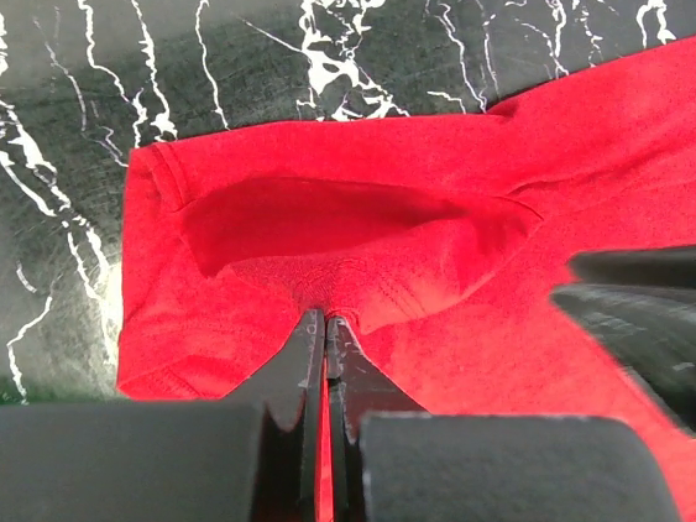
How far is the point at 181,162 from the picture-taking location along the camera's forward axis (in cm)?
23.8

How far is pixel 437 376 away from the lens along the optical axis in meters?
0.315

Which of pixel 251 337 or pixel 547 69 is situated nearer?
pixel 251 337

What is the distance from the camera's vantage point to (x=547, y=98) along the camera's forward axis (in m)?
0.288

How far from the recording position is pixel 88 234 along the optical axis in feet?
0.801

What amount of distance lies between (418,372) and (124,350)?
17.6 centimetres

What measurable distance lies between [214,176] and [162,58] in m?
0.064

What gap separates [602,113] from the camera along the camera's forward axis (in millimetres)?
302

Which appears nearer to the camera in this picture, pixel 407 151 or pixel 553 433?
pixel 553 433

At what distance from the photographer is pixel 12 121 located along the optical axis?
0.226 metres

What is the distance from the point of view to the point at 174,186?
0.238 m

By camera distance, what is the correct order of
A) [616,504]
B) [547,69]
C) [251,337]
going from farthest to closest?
[547,69] → [251,337] → [616,504]

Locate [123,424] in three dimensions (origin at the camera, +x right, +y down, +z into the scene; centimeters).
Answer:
(-1.6, 1.2, 3.3)

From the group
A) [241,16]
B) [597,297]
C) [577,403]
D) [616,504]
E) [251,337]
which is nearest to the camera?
[616,504]

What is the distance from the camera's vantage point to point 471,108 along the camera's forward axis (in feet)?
0.942

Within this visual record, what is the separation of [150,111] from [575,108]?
0.246 meters

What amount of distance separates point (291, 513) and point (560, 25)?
12.59 inches

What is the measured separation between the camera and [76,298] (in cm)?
24.9

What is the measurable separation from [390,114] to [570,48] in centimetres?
12.4

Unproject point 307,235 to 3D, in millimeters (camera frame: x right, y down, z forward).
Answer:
(-22, -13, 257)

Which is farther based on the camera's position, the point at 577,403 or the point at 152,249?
the point at 577,403

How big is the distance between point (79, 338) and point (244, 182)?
0.122m

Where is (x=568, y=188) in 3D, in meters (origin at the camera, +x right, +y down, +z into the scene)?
(0.138, -0.045, 0.305)
